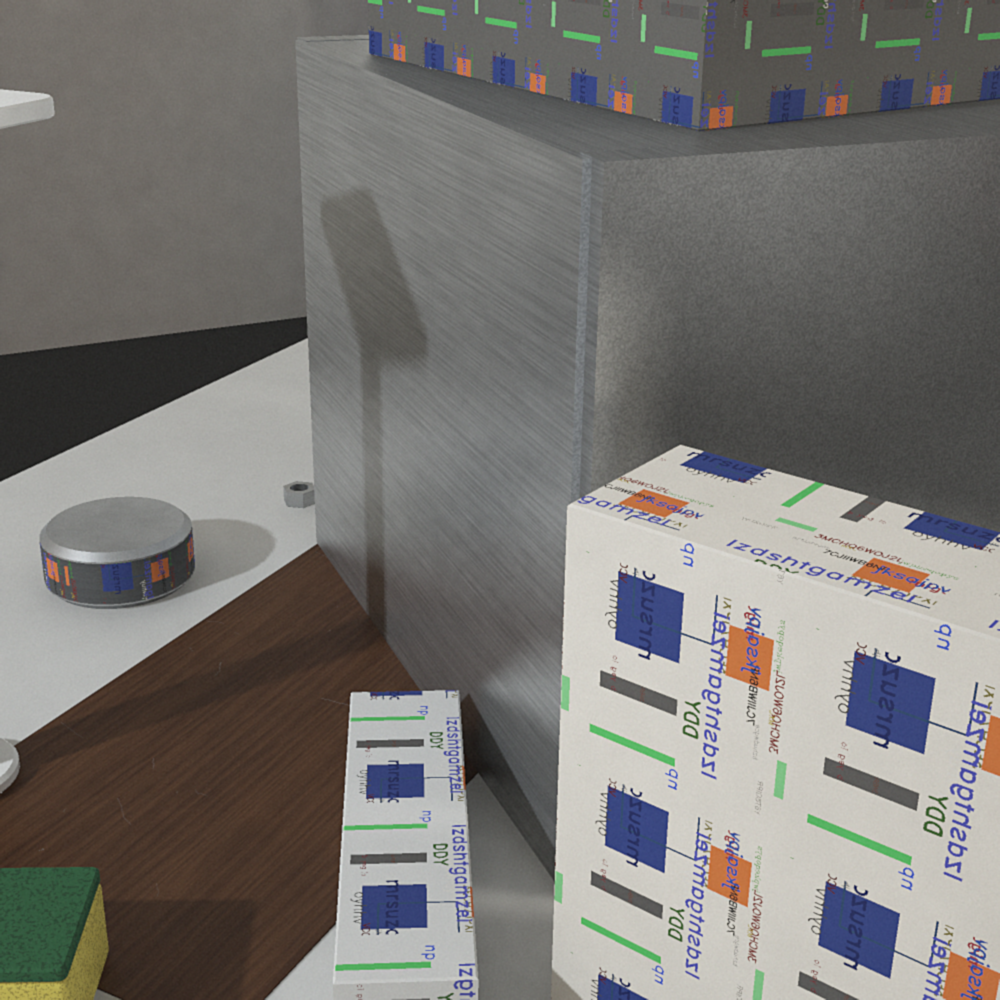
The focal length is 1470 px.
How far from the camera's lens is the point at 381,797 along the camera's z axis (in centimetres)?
59.1

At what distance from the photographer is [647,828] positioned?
1.563 ft

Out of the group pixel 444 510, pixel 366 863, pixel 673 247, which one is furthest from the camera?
pixel 444 510

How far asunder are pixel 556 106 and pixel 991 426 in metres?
0.216

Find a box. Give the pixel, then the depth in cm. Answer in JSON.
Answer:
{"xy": [405, 853], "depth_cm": 55.8}

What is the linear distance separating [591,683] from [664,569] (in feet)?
0.178

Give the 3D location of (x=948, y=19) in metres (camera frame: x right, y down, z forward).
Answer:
(0.178, -0.191, 0.585)

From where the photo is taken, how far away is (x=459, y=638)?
673 millimetres

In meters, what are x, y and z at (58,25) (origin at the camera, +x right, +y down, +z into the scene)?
(-1.045, -1.123, 3.477)

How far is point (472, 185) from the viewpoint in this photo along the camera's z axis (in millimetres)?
578

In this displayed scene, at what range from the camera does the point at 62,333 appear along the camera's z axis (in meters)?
3.749

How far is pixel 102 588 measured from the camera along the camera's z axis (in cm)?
81.0

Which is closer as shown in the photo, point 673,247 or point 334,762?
point 673,247

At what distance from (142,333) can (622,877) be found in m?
3.537

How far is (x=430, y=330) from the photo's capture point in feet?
2.129

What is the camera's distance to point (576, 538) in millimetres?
456

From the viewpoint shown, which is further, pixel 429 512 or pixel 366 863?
pixel 429 512

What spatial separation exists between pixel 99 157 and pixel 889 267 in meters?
3.380
